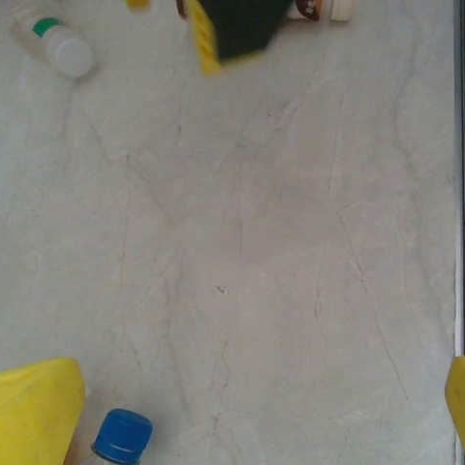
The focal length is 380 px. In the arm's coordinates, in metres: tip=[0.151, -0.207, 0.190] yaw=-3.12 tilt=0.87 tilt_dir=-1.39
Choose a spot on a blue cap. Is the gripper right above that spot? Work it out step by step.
Blue cap: pixel (125, 431)
Where the gripper would land: (311, 388)
Offset right in the picture ≈ -0.110 m
Offset up in the picture ≈ -0.025 m
Picture right, in the arm's axes = (cos(yaw), sin(yaw)) = (cos(-3.12), sin(-3.12)) = (-1.000, -0.022)
Picture up, in the arm's axes = (-sin(yaw), cos(yaw)) = (0.022, -1.000)
Move = offset right · picture right + offset up · picture up = -0.110 · (-1.000, -0.022) + (-0.025) · (0.022, -1.000) = (0.109, 0.027) m
Target = tip + move = (0.151, -0.207) + (0.109, 0.027) = (0.260, -0.180) m
Length of the move = √(0.109² + 0.027²) = 0.112 m
Lined up (within 0.02 m)? 0.112 ≥ 0.02, so no
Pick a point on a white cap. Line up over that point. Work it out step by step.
White cap: pixel (69, 52)
Where the gripper would land: (311, 388)
Offset right in the picture ≈ -0.210 m
Offset up in the picture ≈ 0.298 m
Picture right, in the arm's axes = (cos(yaw), sin(yaw)) = (cos(-3.12), sin(-3.12)) = (-1.000, -0.022)
Picture up, in the arm's axes = (-sin(yaw), cos(yaw)) = (0.022, -1.000)
Move = offset right · picture right + offset up · picture up = -0.210 · (-1.000, -0.022) + 0.298 · (0.022, -1.000) = (0.217, -0.293) m
Target = tip + move = (0.151, -0.207) + (0.217, -0.293) = (0.368, -0.500) m
Length of the move = √(0.217² + (-0.293)²) = 0.365 m
Lined up to begin with (within 0.02 m)? 0.365 ≥ 0.02, so no
